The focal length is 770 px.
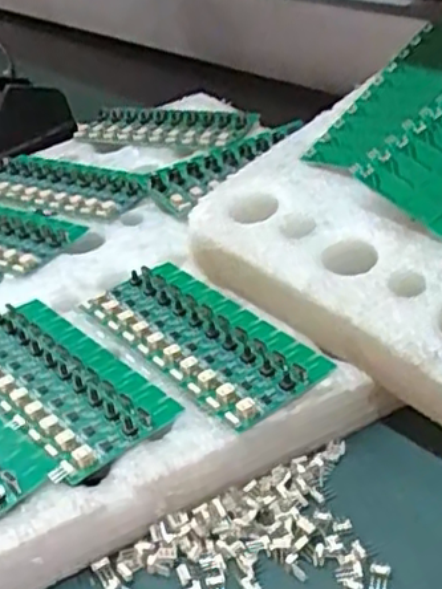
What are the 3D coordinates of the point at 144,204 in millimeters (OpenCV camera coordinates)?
(-52, -60, 525)

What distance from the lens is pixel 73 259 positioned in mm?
480

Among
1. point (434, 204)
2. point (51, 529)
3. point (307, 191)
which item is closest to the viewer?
point (51, 529)

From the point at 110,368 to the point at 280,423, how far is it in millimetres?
94

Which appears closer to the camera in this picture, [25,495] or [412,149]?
[25,495]

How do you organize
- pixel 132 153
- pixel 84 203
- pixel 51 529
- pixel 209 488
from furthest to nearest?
pixel 132 153 → pixel 84 203 → pixel 209 488 → pixel 51 529

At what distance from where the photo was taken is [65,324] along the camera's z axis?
416 millimetres

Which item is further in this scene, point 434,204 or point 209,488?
point 434,204

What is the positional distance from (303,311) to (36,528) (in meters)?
0.161

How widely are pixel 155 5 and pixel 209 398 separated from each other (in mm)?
586

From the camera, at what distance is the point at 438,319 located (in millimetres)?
342

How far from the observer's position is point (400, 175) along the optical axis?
39.6cm

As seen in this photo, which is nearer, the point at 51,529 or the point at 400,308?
the point at 51,529

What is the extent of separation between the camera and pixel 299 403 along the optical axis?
13.78 inches

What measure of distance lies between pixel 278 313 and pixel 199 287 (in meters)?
0.055

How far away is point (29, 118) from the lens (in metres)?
0.662

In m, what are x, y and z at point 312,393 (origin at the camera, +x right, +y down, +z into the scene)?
(0.042, 0.046, 0.354)

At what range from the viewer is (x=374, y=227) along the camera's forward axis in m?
0.394

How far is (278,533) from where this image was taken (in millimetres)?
325

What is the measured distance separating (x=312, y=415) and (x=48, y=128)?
419 mm

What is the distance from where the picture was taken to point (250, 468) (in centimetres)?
34.6

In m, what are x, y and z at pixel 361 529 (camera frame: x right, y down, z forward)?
(0.060, 0.101, 0.324)

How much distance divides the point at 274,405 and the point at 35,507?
0.374 feet
